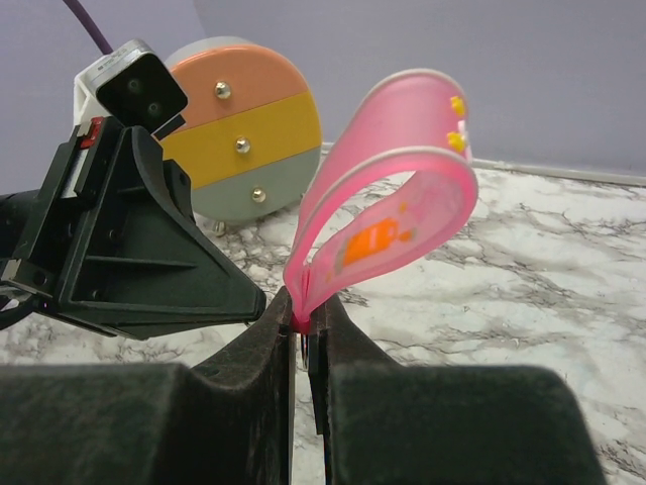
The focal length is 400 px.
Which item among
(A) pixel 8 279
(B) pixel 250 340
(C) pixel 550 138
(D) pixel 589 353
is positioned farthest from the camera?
(C) pixel 550 138

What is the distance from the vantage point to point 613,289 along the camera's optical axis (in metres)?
0.393

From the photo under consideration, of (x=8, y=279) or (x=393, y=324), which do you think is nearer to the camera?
(x=8, y=279)

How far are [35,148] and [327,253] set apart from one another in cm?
74.6

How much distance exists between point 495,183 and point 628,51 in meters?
0.213

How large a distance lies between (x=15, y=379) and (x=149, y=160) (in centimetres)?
18.9

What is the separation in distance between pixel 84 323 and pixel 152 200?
6.6 centimetres

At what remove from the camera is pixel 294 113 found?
0.540 metres

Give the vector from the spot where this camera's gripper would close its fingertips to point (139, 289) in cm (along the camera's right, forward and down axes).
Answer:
(-7.6, 2.7, 0.2)

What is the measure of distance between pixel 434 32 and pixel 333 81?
0.702 feet

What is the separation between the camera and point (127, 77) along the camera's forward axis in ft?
0.719

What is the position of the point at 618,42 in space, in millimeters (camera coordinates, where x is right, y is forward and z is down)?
(351, 470, -240)

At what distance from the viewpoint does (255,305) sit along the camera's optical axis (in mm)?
164

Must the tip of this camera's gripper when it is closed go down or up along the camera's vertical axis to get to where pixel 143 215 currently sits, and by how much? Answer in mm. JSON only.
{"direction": "up", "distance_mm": 32}

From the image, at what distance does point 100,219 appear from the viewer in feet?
0.594

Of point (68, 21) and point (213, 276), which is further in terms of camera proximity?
point (68, 21)

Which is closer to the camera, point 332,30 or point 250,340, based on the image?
point 250,340

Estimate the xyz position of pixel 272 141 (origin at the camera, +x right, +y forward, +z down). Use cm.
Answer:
(-7.3, 54.7, -14.1)

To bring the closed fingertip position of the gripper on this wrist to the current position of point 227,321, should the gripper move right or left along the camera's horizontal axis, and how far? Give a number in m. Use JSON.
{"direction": "left", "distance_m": 0.035}

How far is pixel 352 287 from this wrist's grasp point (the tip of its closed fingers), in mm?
328

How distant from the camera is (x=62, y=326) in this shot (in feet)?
1.731

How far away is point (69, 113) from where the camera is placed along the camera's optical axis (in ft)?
2.227

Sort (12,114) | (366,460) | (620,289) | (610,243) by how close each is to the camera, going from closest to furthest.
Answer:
1. (366,460)
2. (620,289)
3. (610,243)
4. (12,114)

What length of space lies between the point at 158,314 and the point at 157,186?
0.214 feet

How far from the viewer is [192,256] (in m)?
0.179

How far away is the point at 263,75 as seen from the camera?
0.504 m

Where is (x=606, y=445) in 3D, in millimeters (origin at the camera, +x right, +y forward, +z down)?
(206, 288, 147)
